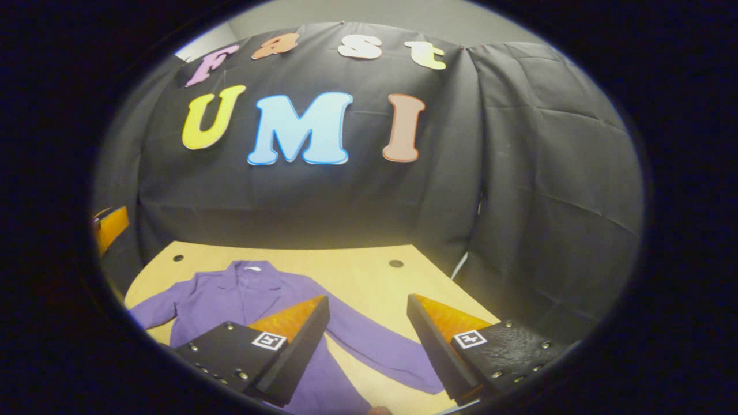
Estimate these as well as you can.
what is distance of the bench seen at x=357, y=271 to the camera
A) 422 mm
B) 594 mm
B
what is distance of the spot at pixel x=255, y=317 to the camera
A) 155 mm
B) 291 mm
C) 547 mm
B
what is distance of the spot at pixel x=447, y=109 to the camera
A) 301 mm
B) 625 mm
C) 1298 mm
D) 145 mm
B
